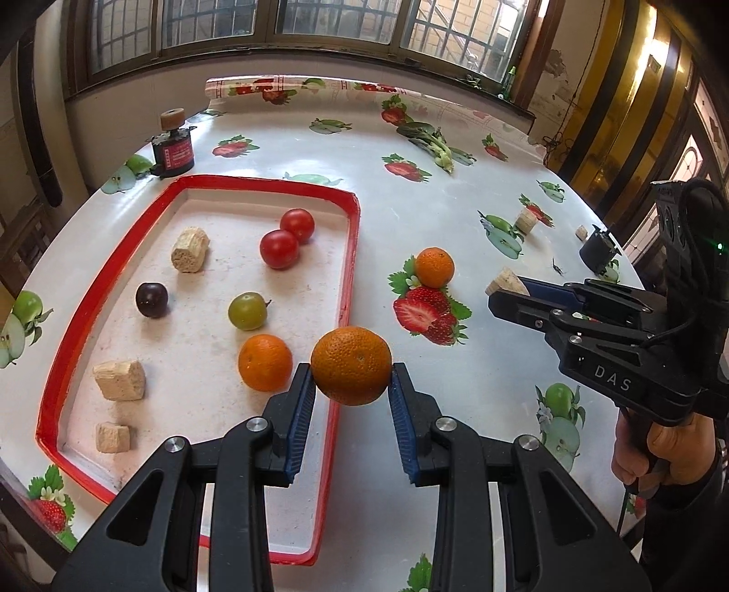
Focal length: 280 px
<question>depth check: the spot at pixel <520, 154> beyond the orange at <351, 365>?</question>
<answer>Yes</answer>
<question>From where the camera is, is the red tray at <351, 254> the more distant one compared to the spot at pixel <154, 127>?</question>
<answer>No</answer>
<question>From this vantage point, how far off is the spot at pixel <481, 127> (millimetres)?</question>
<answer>545 mm</answer>
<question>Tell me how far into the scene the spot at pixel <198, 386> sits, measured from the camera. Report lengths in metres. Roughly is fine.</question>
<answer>0.16 m</answer>
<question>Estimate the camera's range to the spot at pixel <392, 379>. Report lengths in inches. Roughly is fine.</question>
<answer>4 in</answer>
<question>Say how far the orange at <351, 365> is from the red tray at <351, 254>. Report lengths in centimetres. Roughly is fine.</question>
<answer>13 cm</answer>
